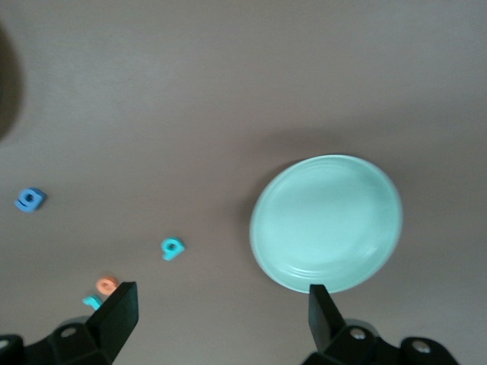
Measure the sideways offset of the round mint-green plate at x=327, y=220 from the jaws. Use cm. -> 13 centimeters right
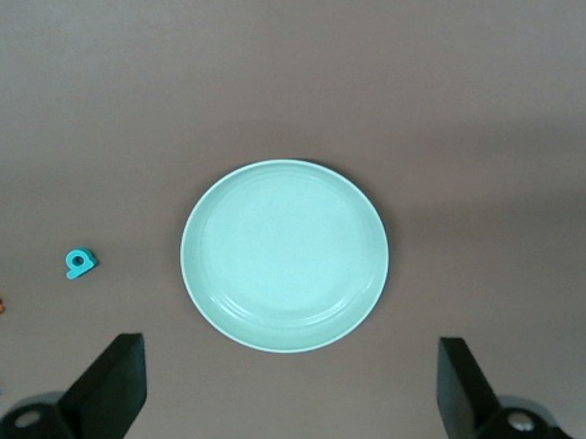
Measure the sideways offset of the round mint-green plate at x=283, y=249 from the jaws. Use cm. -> 3 centimeters left
